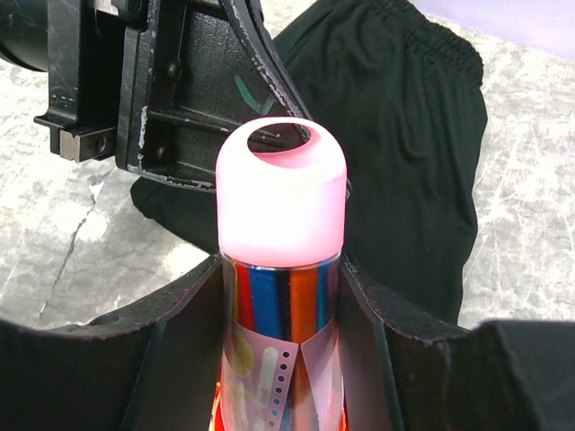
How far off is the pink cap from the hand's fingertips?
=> The Euclidean distance from the gripper fingertips to the pink cap is 2.2 in.
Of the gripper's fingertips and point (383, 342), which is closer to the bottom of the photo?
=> Point (383, 342) is nearer the bottom of the photo than the gripper's fingertips.
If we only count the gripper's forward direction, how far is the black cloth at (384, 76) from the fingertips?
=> The fingertips would come level with the black cloth after a forward move of 8.0 in.
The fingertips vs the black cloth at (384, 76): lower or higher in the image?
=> In the image, the fingertips appear lower than the black cloth at (384, 76).
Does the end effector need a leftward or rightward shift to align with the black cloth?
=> For alignment with the black cloth, the direction of travel is right.
